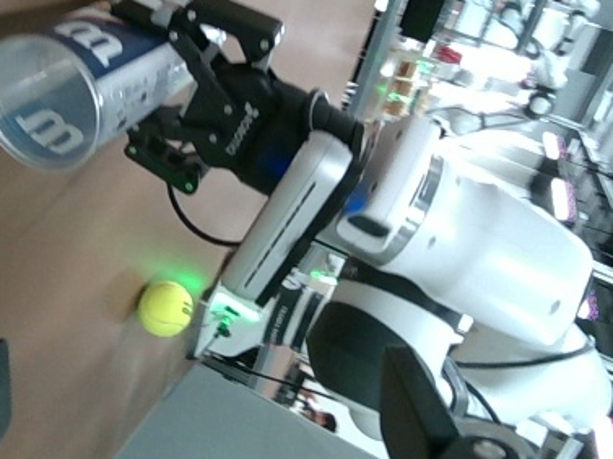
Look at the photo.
How far do I need to slide sideways to line up with the can located at (62, 90) (cm)? Round it.

8cm to the left, more or less.

Tell me the along-axis distance from the gripper's tips to the can located at (62, 90). Measure in cm. Round it.

Estimated 18cm.

How much do I need to move up or down, in my own frame, to center the gripper on the can located at (62, 90) (cm)? Round it.

You need 7cm up.

